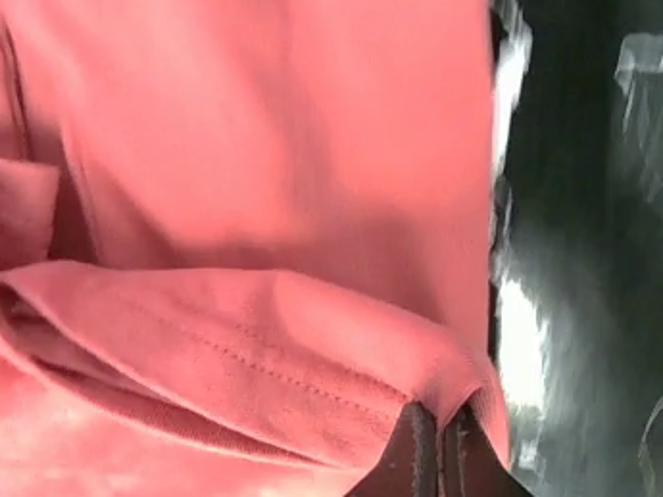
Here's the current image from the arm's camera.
Q1. How far back from the lens is the spot at (262, 459)?
A1. about 18.6 cm

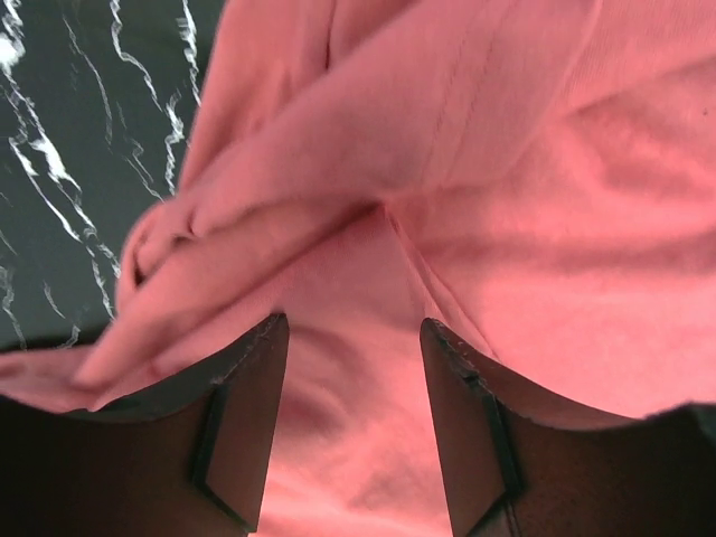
Q2. How far back from the lens is the spot at (674, 129)?
A2. about 12.5 cm

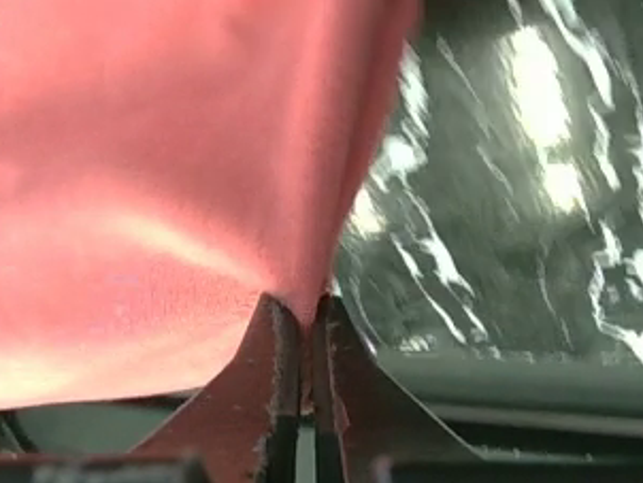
Q3. How far back from the lens is the spot at (24, 32)?
A3. about 27.0 cm

